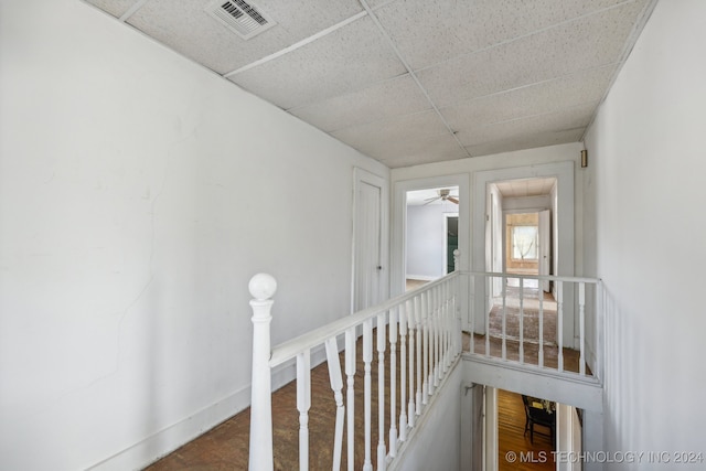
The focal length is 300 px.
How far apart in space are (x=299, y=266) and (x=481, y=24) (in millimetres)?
2039

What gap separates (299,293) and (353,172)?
1.51 m

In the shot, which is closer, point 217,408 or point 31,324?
point 31,324

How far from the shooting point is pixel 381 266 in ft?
13.0

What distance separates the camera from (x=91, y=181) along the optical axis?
138 cm

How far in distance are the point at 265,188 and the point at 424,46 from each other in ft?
4.61

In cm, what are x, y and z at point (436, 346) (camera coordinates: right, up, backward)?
(62, -83, -222)

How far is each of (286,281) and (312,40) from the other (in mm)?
1687

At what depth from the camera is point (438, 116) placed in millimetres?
2512

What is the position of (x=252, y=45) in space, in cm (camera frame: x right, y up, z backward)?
(-56, 105, -165)

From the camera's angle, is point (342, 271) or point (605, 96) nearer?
point (605, 96)

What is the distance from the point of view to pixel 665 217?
1.26m

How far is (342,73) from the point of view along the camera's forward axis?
190 cm

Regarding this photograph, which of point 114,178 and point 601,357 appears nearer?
point 114,178

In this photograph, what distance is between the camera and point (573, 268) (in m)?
3.09

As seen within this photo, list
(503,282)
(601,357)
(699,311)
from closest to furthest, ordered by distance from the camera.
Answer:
(699,311) → (601,357) → (503,282)

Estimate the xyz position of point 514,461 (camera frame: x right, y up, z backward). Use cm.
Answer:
(262, -366, -484)

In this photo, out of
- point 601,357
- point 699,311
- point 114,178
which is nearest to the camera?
point 699,311

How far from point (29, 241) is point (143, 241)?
416 mm

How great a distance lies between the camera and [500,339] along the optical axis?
3.44 meters

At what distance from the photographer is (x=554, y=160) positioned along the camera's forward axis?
3.19 m

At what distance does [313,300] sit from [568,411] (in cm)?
373

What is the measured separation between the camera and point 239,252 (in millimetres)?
2062
